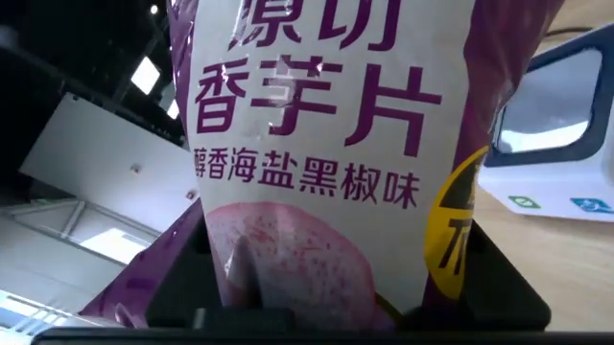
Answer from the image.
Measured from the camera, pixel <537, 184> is 7.8 in away.
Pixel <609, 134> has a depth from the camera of 6.7 in.
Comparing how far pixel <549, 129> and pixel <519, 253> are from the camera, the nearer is pixel <549, 129>.
